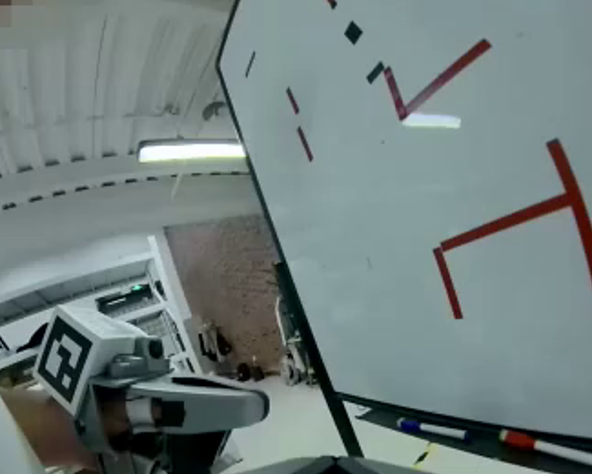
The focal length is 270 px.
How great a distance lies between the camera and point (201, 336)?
169.19 inches

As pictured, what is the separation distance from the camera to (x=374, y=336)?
0.38 metres

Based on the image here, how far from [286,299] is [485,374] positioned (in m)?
0.43

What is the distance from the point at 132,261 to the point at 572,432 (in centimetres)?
234.0

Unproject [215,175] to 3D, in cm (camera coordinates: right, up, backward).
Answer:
(-97.4, 76.0, -347.7)

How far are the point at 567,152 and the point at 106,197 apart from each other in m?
3.39

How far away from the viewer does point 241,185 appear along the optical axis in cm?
363.6

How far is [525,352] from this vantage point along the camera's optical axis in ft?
0.61

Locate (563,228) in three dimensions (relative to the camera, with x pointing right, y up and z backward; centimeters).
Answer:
(20.2, 2.1, -15.9)

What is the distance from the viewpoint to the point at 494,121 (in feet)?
0.66

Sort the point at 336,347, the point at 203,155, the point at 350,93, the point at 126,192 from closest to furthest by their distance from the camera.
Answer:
the point at 350,93, the point at 336,347, the point at 203,155, the point at 126,192

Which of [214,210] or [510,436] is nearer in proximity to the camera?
[510,436]

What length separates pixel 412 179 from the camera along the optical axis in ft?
0.94

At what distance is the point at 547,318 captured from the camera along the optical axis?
0.559 feet

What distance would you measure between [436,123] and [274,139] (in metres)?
0.34

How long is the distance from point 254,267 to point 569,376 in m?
3.65

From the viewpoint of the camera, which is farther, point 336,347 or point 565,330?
point 336,347

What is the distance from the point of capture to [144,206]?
294.2cm

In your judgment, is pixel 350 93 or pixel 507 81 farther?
pixel 350 93

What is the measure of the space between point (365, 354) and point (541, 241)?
1.028 feet

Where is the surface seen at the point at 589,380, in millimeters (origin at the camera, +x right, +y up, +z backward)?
(244, -102, -131)

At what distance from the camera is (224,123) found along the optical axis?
262.8cm

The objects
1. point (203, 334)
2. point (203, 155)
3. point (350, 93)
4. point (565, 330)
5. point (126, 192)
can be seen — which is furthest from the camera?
point (203, 334)
